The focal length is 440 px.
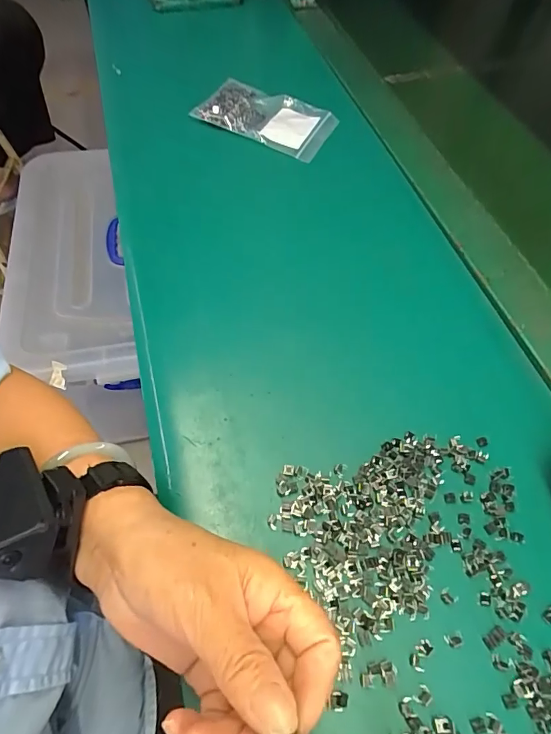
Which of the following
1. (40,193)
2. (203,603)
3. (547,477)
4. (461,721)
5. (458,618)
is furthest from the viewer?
(40,193)

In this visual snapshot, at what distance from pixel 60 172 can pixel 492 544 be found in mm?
1147

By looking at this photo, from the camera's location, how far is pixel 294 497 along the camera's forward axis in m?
0.287

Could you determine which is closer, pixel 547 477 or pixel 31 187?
pixel 547 477

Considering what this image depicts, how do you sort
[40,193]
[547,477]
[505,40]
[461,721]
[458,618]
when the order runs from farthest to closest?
[40,193] > [505,40] > [547,477] > [458,618] > [461,721]

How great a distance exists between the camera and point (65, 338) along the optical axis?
78.2 centimetres

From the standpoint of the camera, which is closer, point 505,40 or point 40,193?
point 505,40

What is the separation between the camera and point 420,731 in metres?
0.226

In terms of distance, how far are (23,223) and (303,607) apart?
118.0 cm

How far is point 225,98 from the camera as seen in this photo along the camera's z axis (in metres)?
0.524

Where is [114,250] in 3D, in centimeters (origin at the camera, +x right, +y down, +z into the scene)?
(-32.7, -23.7, 90.7)

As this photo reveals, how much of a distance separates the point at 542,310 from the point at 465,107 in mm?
613

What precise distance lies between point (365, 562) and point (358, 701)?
68mm

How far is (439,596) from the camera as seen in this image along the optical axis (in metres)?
0.262

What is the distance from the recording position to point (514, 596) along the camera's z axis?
262 mm

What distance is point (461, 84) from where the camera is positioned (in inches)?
29.41

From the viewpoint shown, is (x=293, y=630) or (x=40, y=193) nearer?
(x=293, y=630)

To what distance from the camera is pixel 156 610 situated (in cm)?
19.4

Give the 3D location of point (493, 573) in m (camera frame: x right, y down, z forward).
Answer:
(0.131, 0.124, 0.267)

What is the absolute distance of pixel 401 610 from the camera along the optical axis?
0.255 metres

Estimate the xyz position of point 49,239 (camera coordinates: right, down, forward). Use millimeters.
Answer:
(-553, -311, 1087)

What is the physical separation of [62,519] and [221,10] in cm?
81.1
